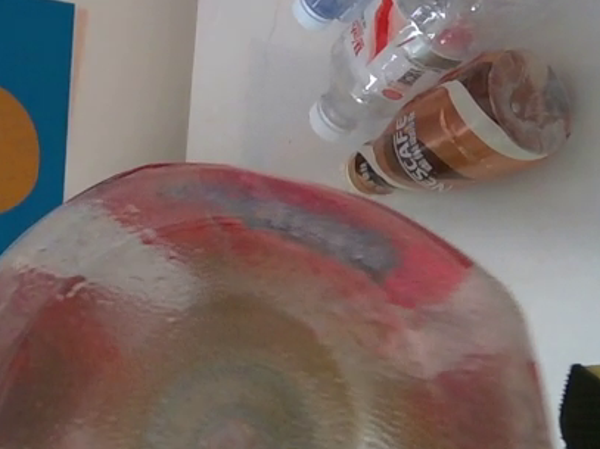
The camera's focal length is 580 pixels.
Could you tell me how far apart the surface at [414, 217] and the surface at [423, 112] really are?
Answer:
4.0 inches
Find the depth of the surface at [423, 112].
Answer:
11.8 inches
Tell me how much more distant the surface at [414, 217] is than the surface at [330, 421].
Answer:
11.6 inches
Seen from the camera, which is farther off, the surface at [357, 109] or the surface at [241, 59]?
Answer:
the surface at [241, 59]
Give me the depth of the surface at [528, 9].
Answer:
12.2 inches
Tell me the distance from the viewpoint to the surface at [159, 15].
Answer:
29.5 inches
